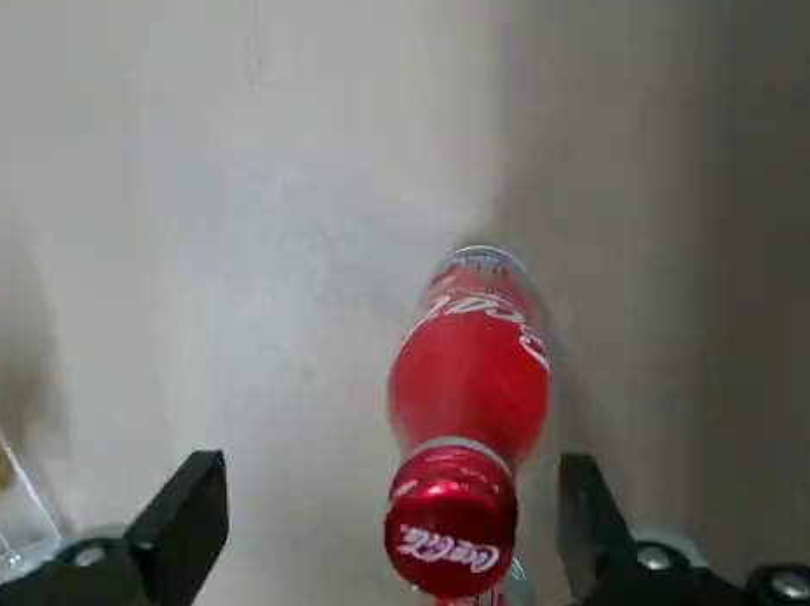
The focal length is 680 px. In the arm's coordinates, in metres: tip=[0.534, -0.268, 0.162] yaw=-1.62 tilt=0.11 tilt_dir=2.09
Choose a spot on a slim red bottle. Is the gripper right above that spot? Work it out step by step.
Slim red bottle: pixel (469, 375)
Going straight down, the gripper lands at: (395, 474)
Offset right in the picture: about 0.015 m
Offset up in the picture: about 0.014 m
Picture right, in the arm's axes = (cos(yaw), sin(yaw)) = (cos(-1.62), sin(-1.62)) = (-0.049, -0.999)
Picture up, in the arm's axes = (-sin(yaw), cos(yaw)) = (0.999, -0.049)
Move = offset right * picture right + offset up * picture up = 0.015 * (-0.049, -0.999) + 0.014 * (0.999, -0.049) = (0.013, -0.016) m
New position = tip + move = (0.534, -0.268) + (0.013, -0.016) = (0.547, -0.284) m
Distance to move = sqrt(0.013^2 + (-0.016)^2) = 0.021 m
Lined up (within 0.02 m)? 0.021 >= 0.02, so no
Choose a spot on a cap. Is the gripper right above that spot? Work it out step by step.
Cap: pixel (450, 528)
Going straight down, the gripper lands at: (395, 474)
Offset right in the picture: about 0.014 m
Offset up in the picture: about -0.001 m
Picture right, in the arm's axes = (cos(yaw), sin(yaw)) = (cos(-1.62), sin(-1.62)) = (-0.049, -0.999)
Picture up, in the arm's axes = (-sin(yaw), cos(yaw)) = (0.999, -0.049)
Move = offset right * picture right + offset up * picture up = 0.014 * (-0.049, -0.999) + (-0.001) * (0.999, -0.049) = (-0.002, -0.014) m
New position = tip + move = (0.534, -0.268) + (-0.002, -0.014) = (0.532, -0.282) m
Distance to move = sqrt((-0.002)^2 + (-0.014)^2) = 0.014 m
Lined up (within 0.02 m)? 0.014 < 0.02, so yes
